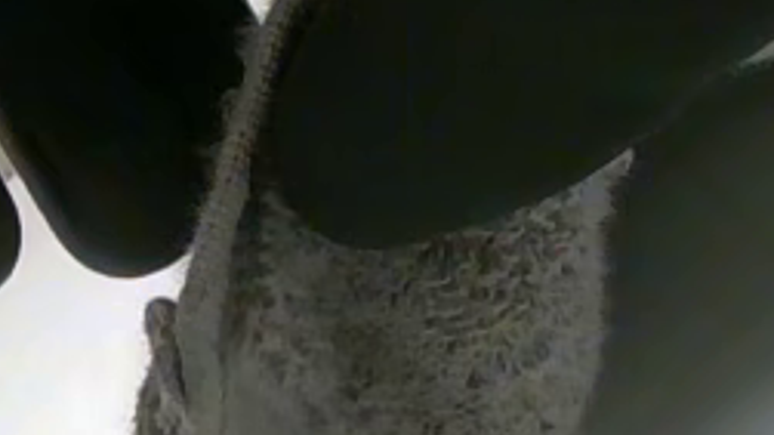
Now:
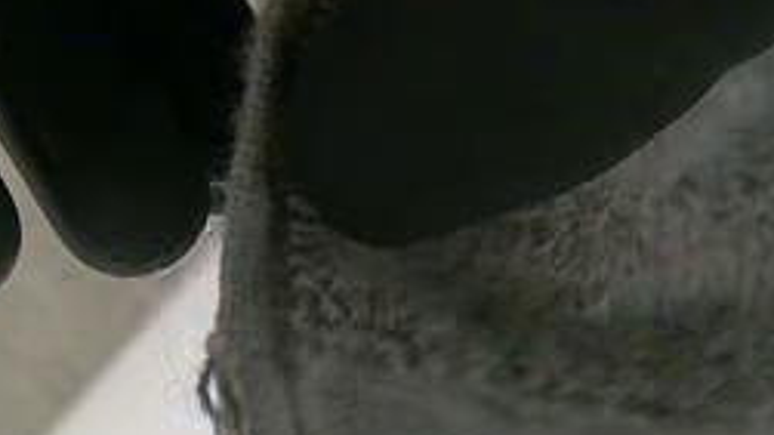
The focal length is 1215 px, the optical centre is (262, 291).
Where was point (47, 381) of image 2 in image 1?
out of view
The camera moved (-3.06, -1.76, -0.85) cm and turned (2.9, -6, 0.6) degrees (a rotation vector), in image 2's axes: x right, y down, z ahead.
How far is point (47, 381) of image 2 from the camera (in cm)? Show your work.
Same point in image 1: out of view, so can't triangulate
Depth by eye ≈ 71.4 cm
